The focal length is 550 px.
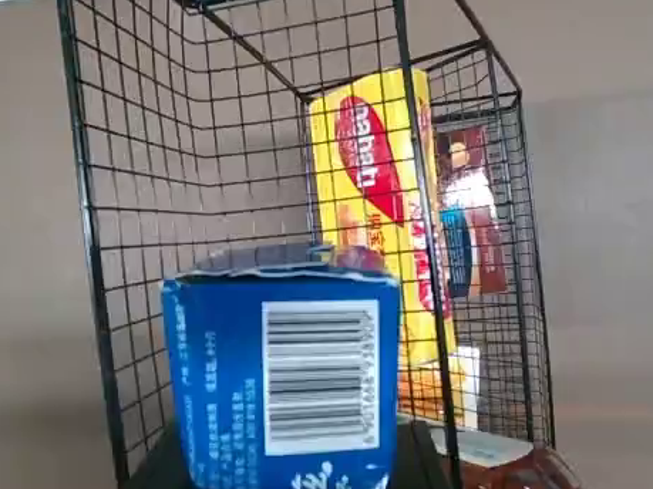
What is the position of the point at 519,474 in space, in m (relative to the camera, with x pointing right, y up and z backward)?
(0.106, -0.126, -0.293)

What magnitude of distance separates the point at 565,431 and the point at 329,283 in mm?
541

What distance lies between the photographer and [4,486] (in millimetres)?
687

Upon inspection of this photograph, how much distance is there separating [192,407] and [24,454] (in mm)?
711

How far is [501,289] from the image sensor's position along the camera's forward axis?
506 mm

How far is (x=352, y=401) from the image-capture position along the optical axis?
0.11m

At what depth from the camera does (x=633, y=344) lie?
21.09 inches

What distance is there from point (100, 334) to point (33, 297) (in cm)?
58.1

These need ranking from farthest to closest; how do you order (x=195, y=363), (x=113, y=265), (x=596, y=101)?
(x=113, y=265)
(x=596, y=101)
(x=195, y=363)

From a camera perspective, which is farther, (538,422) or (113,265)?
(113,265)

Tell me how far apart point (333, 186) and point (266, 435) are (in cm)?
31.5

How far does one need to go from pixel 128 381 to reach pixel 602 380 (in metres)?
0.53

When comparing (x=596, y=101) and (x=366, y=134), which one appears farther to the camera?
(x=596, y=101)

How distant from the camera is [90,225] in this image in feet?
0.55

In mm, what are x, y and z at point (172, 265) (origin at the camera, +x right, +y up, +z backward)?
(-177, -24, -637)

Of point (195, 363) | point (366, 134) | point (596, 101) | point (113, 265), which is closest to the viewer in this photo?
point (195, 363)

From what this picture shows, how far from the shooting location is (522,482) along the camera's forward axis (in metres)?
0.29

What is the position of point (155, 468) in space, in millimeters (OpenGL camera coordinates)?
(-36, -48, -115)

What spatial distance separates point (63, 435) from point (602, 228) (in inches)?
26.05

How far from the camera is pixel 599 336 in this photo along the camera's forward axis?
542mm

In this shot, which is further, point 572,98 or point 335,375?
point 572,98

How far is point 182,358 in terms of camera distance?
4.15 inches

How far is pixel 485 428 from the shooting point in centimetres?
56.3
